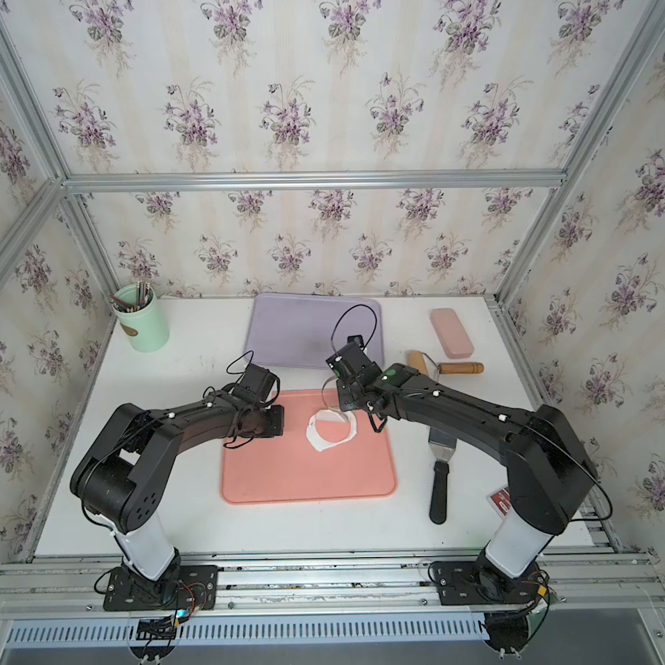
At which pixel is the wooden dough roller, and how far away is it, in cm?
(444, 367), 103.9 cm
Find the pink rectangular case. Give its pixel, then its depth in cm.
(455, 340), 110.8 cm
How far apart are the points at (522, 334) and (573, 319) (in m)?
0.207
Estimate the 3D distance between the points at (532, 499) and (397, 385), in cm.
22.1
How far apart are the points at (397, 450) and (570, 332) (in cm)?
53.1
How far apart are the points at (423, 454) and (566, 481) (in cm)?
44.8
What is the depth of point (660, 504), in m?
0.762
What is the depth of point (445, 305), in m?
1.229
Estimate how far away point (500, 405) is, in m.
0.528
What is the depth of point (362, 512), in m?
0.837
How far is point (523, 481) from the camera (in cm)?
46.6
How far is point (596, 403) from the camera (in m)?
0.921
